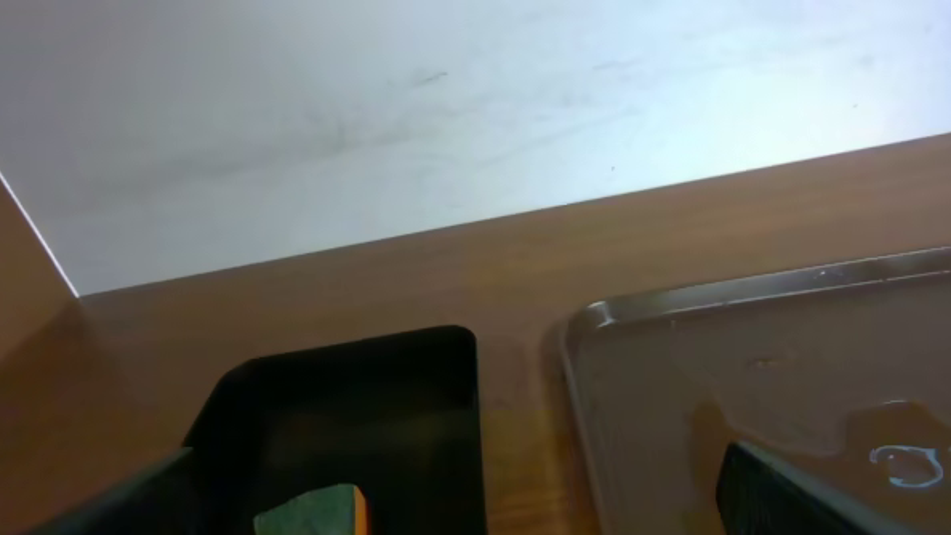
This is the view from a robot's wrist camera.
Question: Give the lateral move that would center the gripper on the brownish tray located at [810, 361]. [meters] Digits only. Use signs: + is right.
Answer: +0.221

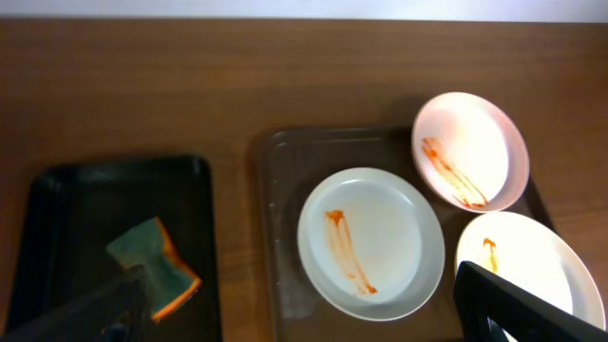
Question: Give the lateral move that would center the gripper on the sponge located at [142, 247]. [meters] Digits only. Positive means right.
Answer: -0.172

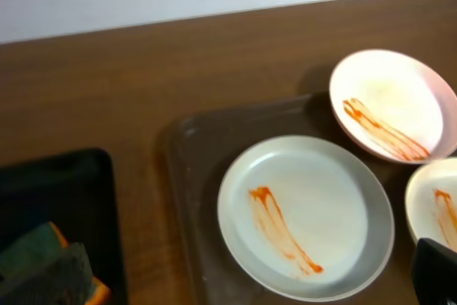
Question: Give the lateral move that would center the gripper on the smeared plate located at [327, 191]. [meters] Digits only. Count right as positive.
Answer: +0.088

